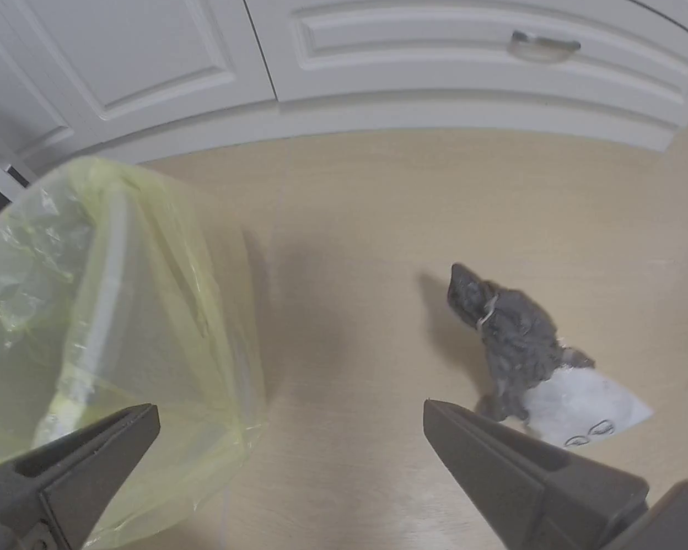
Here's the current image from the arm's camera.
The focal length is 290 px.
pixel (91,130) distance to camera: 39.4 cm
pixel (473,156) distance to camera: 42.1 cm
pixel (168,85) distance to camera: 35.0 cm
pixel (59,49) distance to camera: 23.3 cm
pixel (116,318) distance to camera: 8.0 cm
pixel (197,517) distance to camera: 22.5 cm
